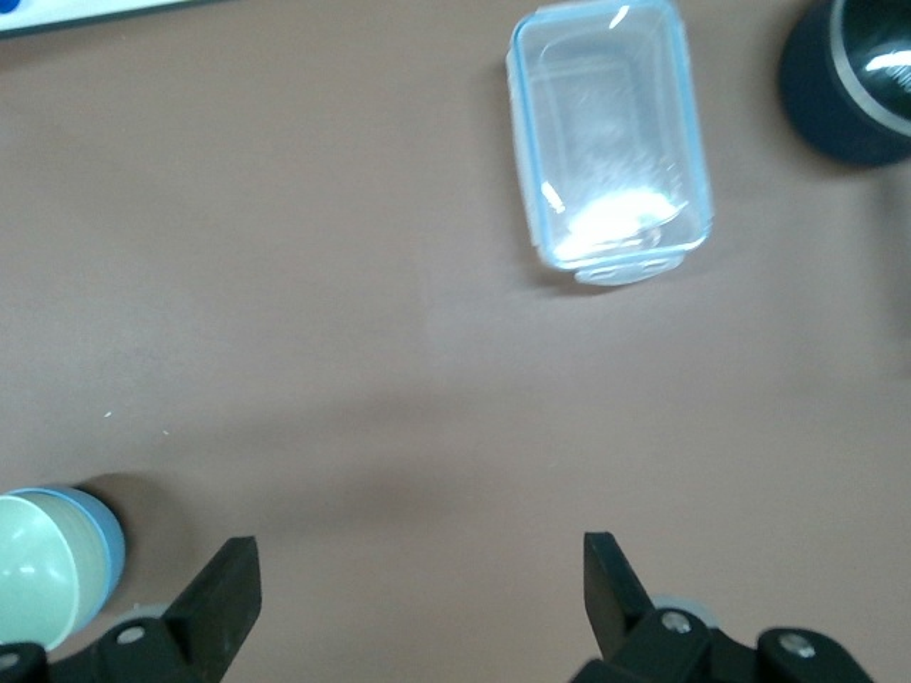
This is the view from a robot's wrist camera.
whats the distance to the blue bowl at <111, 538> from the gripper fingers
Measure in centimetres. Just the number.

43.8

